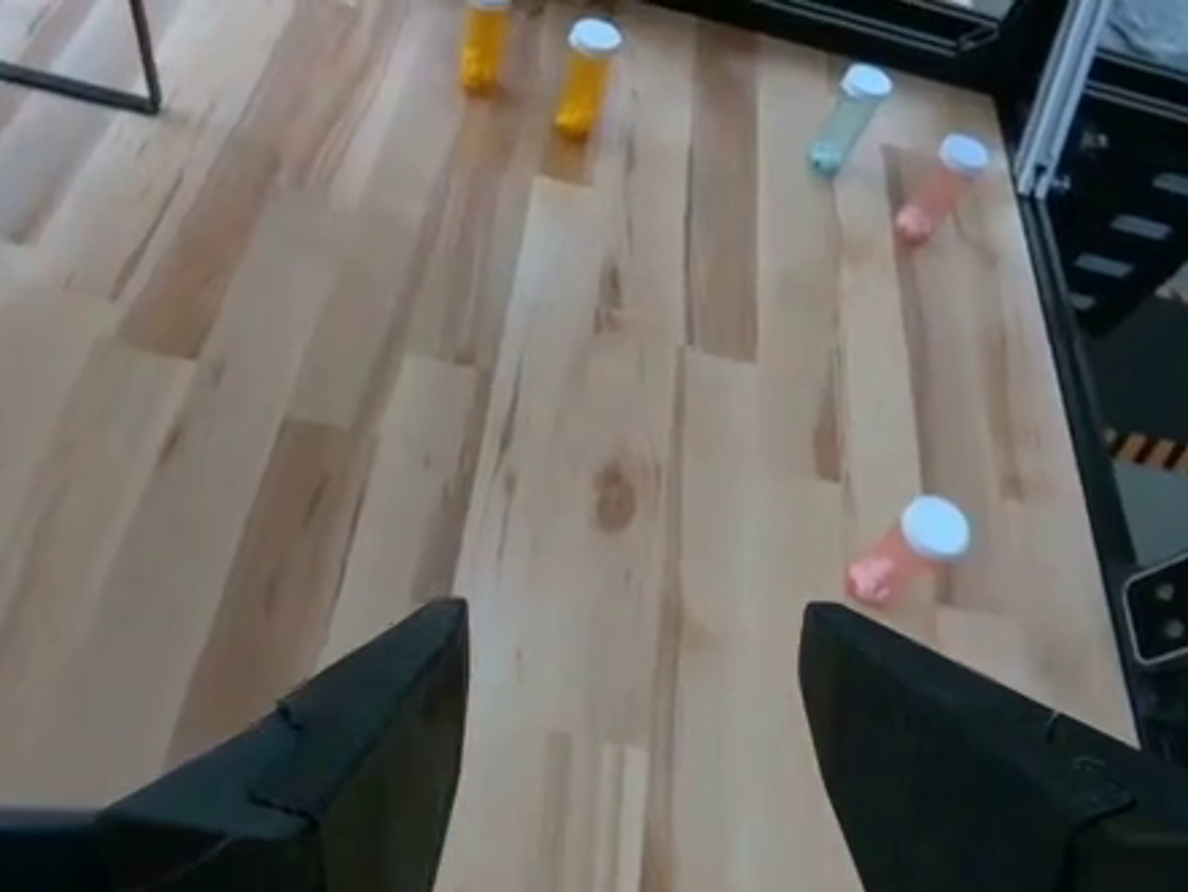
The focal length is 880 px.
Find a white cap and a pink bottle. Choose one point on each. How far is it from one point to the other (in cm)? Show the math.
White cap: pixel (933, 524), depth ≈ 35.6 cm
Pink bottle: pixel (963, 160), depth ≈ 49.0 cm
Gap in the image plane ≈ 21.4 cm
Depth gap = 49.0 − 35.6 = 13.4 cm
Straight-line distance = √(gap in the image plane² + depth gap²) = √(21.4² + 13.4²) = 25.2 cm
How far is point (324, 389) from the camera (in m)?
0.40
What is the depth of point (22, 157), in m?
0.43
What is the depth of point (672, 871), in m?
0.33
